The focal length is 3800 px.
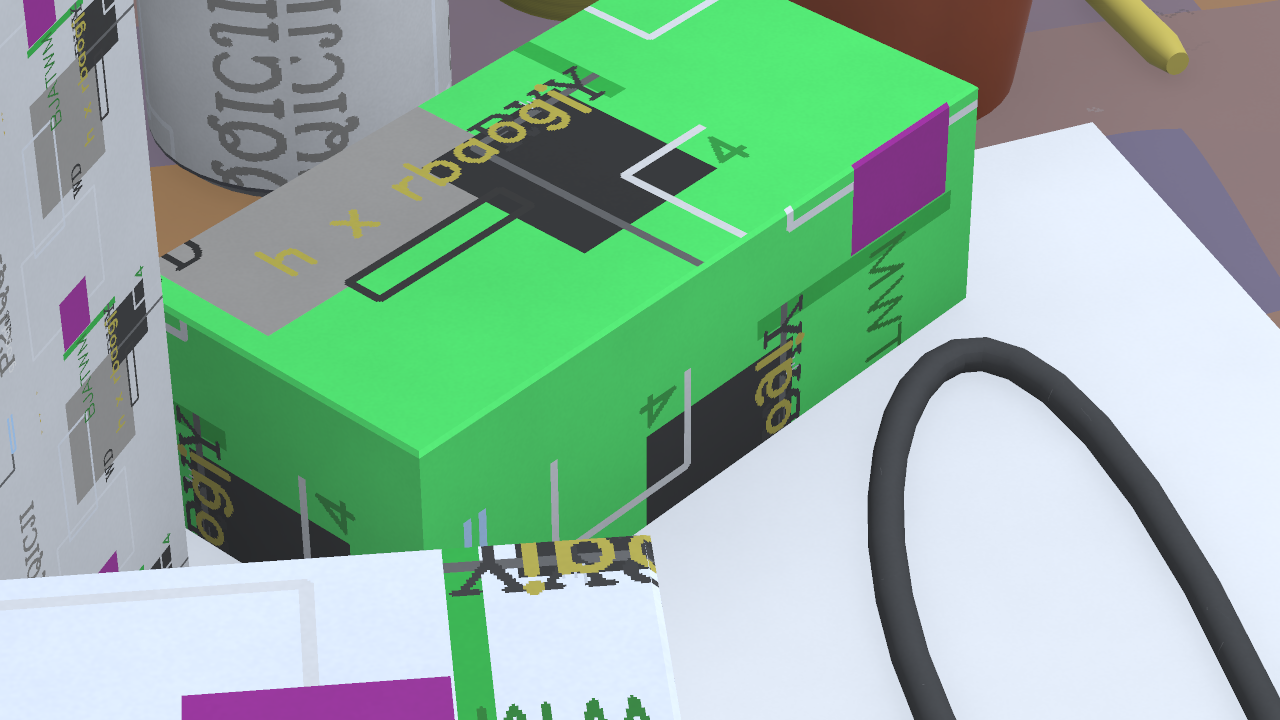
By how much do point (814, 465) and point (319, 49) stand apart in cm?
14.0

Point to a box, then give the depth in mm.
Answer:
(566, 284), 687 mm

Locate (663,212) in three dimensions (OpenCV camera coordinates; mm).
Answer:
(4, -27, 705)

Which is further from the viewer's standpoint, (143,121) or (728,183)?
(728,183)

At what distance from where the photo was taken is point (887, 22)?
80.1 centimetres

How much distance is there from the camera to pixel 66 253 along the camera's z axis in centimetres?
60.2

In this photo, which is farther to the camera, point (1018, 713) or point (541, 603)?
point (1018, 713)

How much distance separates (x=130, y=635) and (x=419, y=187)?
33.3 centimetres

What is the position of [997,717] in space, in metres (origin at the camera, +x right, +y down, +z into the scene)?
(0.063, 0.063, 0.672)

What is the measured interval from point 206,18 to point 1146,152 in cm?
20.4

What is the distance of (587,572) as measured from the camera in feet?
1.286

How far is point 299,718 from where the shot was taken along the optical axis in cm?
37.4

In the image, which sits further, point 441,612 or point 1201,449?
point 1201,449

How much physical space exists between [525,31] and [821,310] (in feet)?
0.515

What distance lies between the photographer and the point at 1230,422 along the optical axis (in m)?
0.739

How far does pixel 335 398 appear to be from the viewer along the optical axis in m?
0.661

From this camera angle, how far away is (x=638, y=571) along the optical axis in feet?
1.287

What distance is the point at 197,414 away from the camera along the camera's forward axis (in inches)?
27.22
